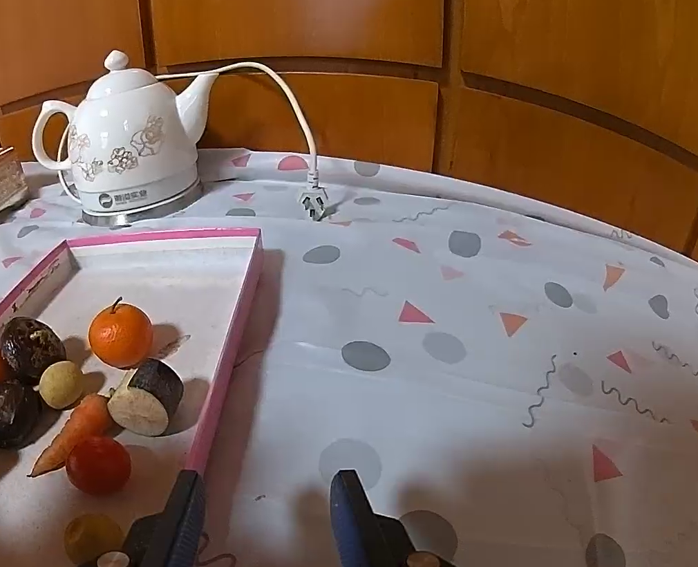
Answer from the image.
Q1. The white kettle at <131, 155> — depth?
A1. Depth: 0.387 m.

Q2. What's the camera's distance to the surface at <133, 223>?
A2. It's about 0.415 m away.

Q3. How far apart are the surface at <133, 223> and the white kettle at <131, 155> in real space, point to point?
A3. Roughly 0.077 m in a straight line.

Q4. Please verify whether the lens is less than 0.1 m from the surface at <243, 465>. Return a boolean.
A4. false

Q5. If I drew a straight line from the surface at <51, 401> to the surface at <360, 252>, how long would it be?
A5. My estimate is 0.261 m.

